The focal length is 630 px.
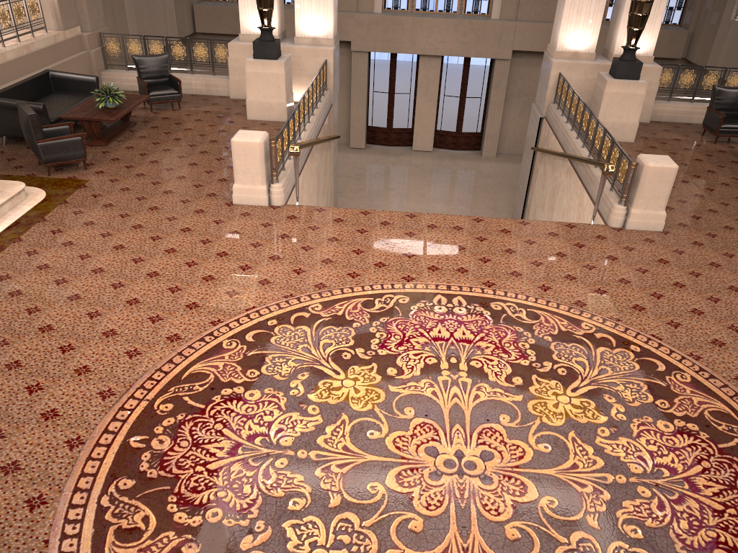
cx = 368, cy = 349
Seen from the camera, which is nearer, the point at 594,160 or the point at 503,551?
the point at 503,551

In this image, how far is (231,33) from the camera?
17673mm

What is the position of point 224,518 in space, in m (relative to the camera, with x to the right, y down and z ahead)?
(-0.90, 1.05, 3.95)

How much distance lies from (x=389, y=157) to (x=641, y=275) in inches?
518

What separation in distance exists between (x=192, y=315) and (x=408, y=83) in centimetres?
1498

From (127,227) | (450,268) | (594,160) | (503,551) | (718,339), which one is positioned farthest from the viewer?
(594,160)

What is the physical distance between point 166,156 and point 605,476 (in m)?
7.70

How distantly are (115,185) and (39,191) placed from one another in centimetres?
90

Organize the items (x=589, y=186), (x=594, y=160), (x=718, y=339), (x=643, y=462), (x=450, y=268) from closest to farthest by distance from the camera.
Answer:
(x=643, y=462), (x=718, y=339), (x=450, y=268), (x=594, y=160), (x=589, y=186)

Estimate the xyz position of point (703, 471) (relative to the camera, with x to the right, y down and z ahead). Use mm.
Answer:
(2332, 857, 4433)

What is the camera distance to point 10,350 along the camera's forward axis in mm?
5279

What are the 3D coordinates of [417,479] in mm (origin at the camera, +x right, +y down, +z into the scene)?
(328, 876, 4278)

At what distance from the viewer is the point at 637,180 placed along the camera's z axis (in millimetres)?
7589

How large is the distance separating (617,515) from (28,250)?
20.4 feet

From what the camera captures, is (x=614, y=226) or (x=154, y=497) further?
(x=614, y=226)

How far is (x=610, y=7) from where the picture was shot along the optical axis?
17.5 meters

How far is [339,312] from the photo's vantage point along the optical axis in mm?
5968

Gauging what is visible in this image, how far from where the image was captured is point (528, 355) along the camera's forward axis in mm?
5516

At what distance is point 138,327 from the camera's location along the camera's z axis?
5.62 m

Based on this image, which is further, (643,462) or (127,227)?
(127,227)

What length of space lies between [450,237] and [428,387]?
2.83 metres

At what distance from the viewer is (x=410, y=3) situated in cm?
1773

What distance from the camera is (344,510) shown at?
4.04 m
